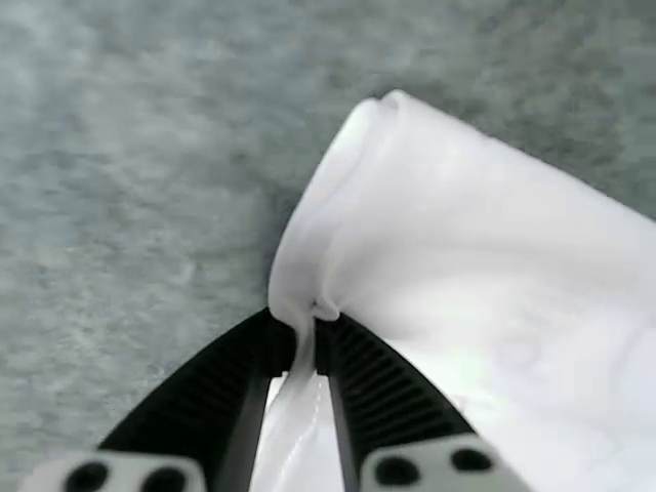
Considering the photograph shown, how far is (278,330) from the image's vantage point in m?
0.117

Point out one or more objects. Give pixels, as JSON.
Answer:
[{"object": "bunched white shirt", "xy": [461, 267]}]

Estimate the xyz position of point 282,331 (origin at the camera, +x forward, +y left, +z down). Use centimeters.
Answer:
(12.0, 0.9, 2.3)

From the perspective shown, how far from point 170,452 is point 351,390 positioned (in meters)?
0.036

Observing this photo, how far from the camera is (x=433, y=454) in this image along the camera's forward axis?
7.6 cm

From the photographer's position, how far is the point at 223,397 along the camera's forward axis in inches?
3.67

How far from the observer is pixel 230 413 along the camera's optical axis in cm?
8.9

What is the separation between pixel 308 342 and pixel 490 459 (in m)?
0.064

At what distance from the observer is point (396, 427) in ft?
0.282

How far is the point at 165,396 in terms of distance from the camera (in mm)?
93

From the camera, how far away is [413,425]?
8.7cm

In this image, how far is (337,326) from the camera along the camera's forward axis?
0.396 feet

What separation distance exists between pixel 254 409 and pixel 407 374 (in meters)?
0.034

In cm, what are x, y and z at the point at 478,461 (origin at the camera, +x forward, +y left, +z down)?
(7.7, -2.7, 3.6)
